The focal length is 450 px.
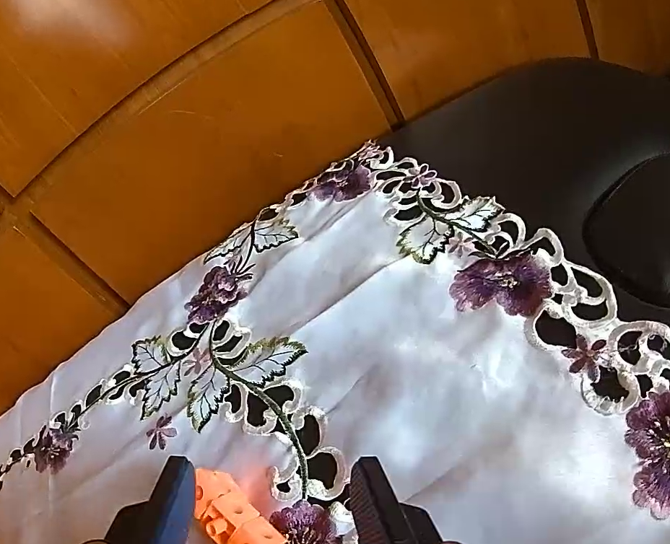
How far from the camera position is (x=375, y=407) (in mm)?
234

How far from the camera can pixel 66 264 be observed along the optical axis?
1.389 feet

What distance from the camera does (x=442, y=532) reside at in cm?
17.0

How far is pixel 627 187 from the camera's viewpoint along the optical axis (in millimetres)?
266

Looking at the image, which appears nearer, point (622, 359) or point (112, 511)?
point (622, 359)

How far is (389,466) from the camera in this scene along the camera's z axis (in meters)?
0.205

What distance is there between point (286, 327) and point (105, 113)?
278 millimetres

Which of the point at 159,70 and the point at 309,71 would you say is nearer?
the point at 159,70

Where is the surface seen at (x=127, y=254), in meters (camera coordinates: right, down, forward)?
(-0.225, -0.025, 0.450)

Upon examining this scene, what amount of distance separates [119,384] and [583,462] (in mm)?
352

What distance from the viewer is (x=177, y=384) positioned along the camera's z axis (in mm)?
315

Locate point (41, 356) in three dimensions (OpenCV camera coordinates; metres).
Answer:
(-0.361, 0.093, 0.455)

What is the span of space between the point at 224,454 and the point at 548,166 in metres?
0.312

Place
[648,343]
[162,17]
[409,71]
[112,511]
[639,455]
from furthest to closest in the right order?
[409,71]
[162,17]
[112,511]
[648,343]
[639,455]

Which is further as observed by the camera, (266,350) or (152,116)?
(152,116)

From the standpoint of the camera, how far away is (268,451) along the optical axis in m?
0.240

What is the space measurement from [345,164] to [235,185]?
122 mm

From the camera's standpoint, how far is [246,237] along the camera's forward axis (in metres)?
0.406

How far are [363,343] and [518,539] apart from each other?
0.484 feet

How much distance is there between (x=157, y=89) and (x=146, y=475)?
0.346m

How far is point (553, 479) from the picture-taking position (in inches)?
6.51

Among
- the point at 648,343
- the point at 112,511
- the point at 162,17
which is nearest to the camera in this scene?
the point at 648,343

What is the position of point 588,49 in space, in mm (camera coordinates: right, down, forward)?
(395, -357, 542)
